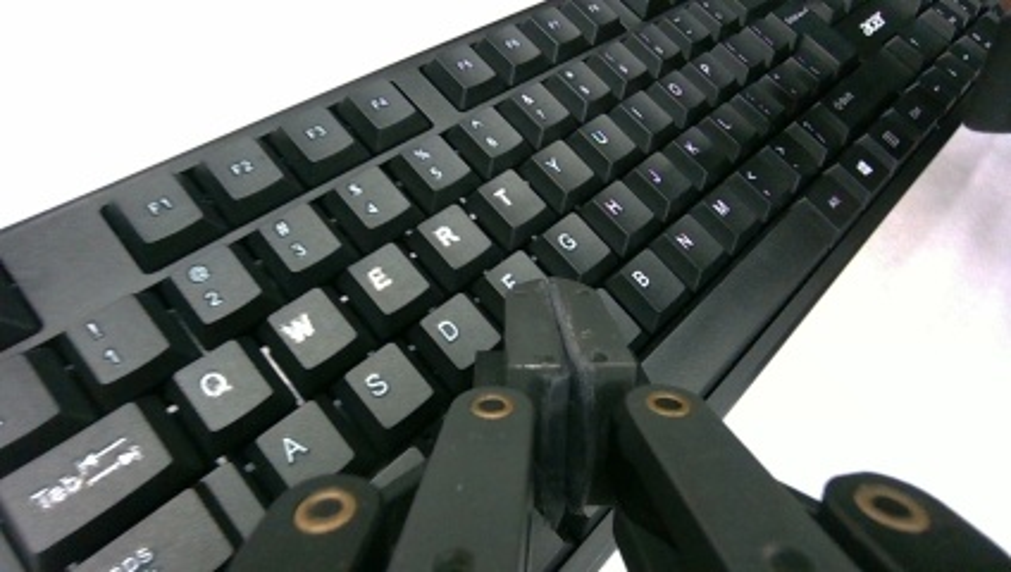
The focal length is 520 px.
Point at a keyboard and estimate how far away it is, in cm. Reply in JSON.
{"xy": [652, 148], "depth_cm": 15.4}
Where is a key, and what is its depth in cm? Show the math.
Position in the image: (118, 470)
Edges: (68, 441), (123, 527)
Apparent size = √((123 - 68)² + (527 - 441)²) = 102 px
Physical size ≈ 1.8 cm
Distance from the camera = focal length × physical size / apparent size = 520 × 1.8 / 102 = 9.2 cm
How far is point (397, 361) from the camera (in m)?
0.106
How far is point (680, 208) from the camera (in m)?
0.147
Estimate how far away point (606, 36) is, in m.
0.173
